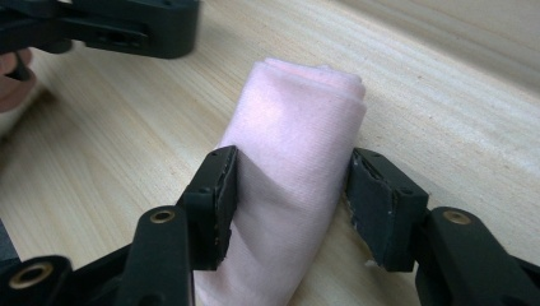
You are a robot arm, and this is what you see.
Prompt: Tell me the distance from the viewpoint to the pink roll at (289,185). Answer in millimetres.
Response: 86 mm.

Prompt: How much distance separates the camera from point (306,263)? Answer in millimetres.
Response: 101 mm.

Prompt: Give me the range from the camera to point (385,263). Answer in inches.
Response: 3 in.

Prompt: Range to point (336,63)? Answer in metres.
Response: 0.13 m.

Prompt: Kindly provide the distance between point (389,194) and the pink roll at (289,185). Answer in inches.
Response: 1 in.

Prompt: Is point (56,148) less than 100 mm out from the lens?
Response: No.

